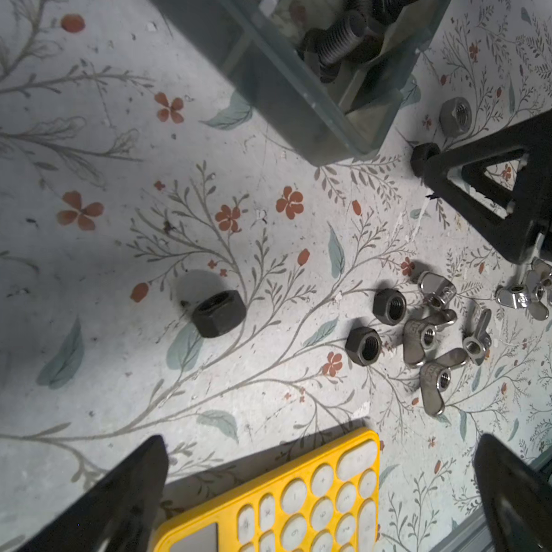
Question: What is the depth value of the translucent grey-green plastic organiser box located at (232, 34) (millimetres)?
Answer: about 116 mm

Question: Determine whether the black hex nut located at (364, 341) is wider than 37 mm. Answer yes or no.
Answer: no

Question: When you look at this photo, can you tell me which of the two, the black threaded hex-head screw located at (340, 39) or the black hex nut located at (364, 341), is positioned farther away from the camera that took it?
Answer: the black hex nut

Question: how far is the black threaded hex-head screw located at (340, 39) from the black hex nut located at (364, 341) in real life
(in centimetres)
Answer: about 15.5 cm

